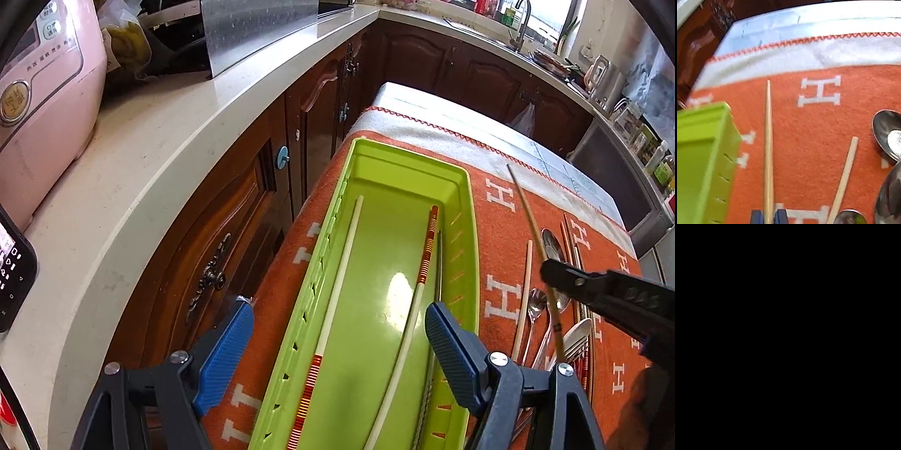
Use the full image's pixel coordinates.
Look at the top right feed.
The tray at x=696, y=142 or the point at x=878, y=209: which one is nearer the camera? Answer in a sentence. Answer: The point at x=878, y=209 is closer.
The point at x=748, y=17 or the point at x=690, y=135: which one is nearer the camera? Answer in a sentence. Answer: The point at x=690, y=135 is closer.
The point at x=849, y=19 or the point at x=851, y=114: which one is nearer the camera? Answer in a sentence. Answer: The point at x=851, y=114 is closer.
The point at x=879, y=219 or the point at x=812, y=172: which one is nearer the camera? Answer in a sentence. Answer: The point at x=879, y=219 is closer.
